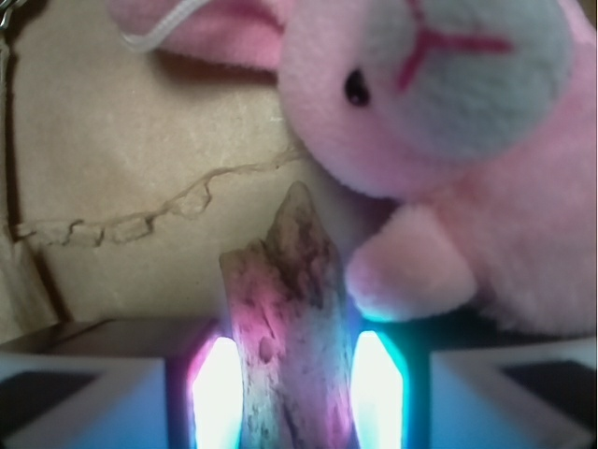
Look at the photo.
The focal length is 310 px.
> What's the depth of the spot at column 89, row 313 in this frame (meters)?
Approximately 0.060 meters.
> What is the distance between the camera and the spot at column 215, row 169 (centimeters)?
Approximately 5.9 centimeters.
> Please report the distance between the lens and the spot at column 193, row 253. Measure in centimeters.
Approximately 6.0 centimeters.
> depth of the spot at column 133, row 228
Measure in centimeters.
Approximately 5.9 centimeters.
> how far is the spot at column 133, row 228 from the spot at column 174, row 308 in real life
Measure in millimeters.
Approximately 18 millimeters.
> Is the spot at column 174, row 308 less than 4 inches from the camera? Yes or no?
Yes.
